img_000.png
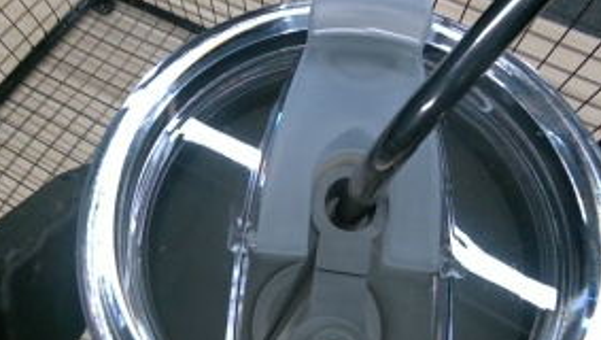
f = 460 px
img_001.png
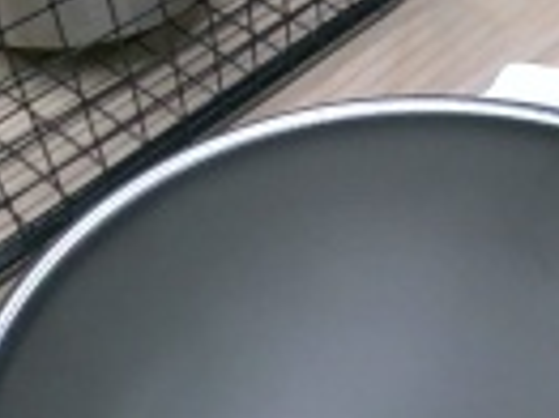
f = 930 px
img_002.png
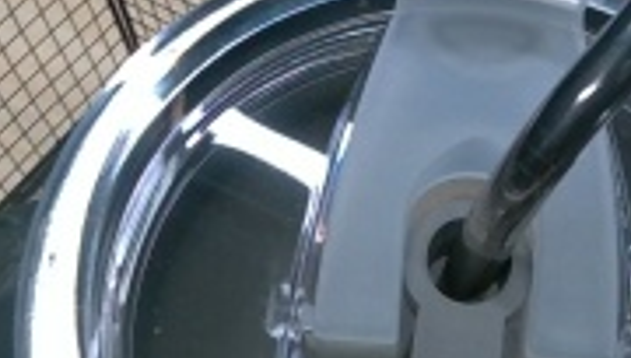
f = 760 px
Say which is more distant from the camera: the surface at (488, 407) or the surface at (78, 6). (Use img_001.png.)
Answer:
the surface at (78, 6)
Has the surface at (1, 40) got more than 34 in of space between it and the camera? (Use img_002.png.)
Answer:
nope
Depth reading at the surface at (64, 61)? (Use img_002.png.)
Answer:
about 17.9 in
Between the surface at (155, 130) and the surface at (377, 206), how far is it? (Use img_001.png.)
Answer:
about 6.6 in
